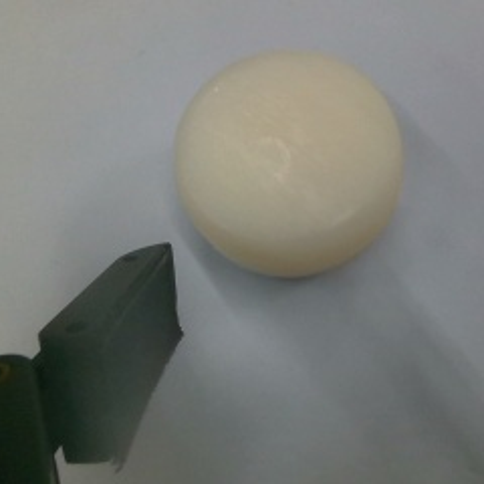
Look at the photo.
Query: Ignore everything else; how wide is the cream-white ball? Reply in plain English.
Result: 6.5cm or so.
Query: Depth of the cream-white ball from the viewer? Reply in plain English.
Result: Maybe 11.9cm.
